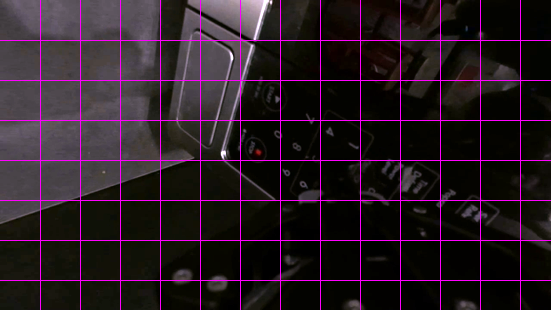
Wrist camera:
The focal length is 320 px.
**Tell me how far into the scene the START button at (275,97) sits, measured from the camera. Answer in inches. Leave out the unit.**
7.3

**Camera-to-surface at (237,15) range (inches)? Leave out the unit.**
7.2

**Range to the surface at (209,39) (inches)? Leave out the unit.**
7.8

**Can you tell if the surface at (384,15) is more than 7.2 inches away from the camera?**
nope

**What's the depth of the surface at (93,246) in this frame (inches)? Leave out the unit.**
9.0

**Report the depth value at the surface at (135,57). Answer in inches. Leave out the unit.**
8.8

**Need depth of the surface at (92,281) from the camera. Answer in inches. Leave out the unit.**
8.3

